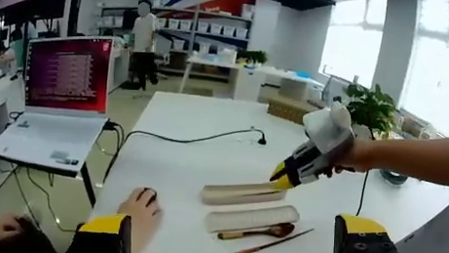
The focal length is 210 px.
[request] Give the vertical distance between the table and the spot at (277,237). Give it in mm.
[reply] Relative to the table, the height of the spot at (277,237) is 0 mm.
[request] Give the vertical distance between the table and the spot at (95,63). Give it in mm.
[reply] The spot at (95,63) is 283 mm above the table.
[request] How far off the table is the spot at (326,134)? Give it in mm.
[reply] Measured up from the table, the spot at (326,134) is at 281 mm.
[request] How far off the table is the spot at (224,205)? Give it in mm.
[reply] Relative to the table, the height of the spot at (224,205) is 0 mm.
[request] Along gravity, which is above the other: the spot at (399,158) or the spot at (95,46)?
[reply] The one that's higher is the spot at (95,46).
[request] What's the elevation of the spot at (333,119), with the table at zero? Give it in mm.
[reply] Relative to the table, the height of the spot at (333,119) is 307 mm.
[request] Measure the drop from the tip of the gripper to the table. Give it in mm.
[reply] The fingertips are 290 mm off the table.
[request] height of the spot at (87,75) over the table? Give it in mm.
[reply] Measured up from the table, the spot at (87,75) is at 247 mm.
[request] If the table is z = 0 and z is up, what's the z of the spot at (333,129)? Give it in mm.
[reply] The spot at (333,129) is 293 mm above the table.
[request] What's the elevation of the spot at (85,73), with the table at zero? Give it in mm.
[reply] The spot at (85,73) is 254 mm above the table.
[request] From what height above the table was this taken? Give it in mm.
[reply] The lens's height over the table is 383 mm.
